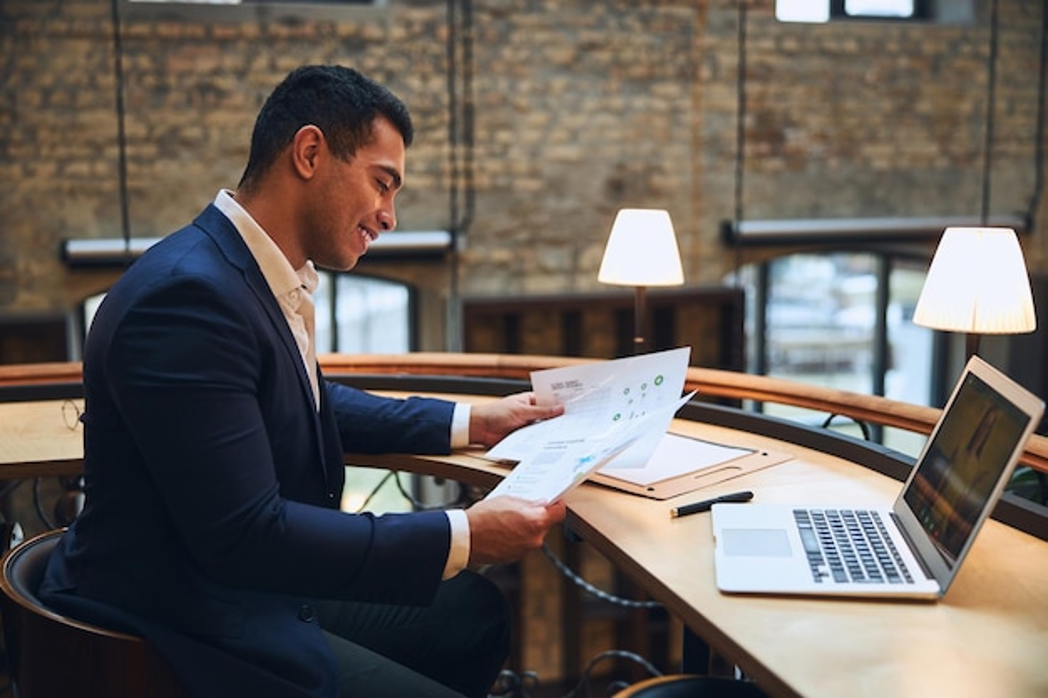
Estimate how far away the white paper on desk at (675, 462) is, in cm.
220.5
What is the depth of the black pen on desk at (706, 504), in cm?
191.1
